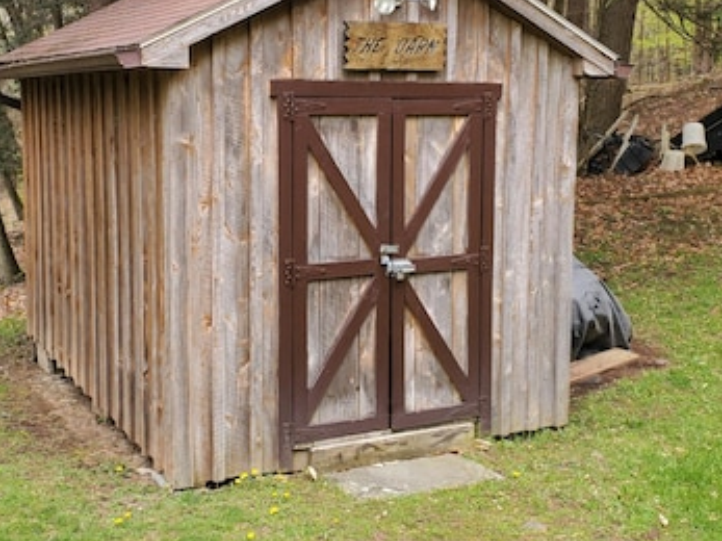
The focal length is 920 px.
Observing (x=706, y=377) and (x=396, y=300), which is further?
(x=706, y=377)

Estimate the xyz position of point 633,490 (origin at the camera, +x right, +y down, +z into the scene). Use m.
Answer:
(1.61, 1.29, 5.66)

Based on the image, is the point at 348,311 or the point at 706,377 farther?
the point at 706,377

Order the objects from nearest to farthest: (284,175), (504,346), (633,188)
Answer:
(284,175) → (504,346) → (633,188)

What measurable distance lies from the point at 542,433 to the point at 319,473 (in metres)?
1.82

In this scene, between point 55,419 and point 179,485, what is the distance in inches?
79.9

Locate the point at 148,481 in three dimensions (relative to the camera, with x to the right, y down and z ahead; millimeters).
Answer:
(-1320, 1307, 5705)

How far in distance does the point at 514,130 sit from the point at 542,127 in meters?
0.24

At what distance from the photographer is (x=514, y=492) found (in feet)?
18.7

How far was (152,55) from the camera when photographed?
4806 mm

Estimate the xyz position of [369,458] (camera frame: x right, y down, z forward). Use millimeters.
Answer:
(47, 1224, 6097)

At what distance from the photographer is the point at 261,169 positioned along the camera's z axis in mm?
5483

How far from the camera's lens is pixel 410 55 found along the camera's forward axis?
19.1ft

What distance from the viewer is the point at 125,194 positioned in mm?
5869

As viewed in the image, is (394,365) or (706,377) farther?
(706,377)

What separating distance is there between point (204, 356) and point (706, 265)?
666 centimetres

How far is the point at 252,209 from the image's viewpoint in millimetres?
5491

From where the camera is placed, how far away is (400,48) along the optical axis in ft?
19.0

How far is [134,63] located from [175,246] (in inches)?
43.3

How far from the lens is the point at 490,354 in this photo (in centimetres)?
654

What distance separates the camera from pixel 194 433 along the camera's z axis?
18.1ft

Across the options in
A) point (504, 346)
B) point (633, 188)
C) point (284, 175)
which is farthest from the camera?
point (633, 188)

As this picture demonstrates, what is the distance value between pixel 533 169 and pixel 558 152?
0.80 feet
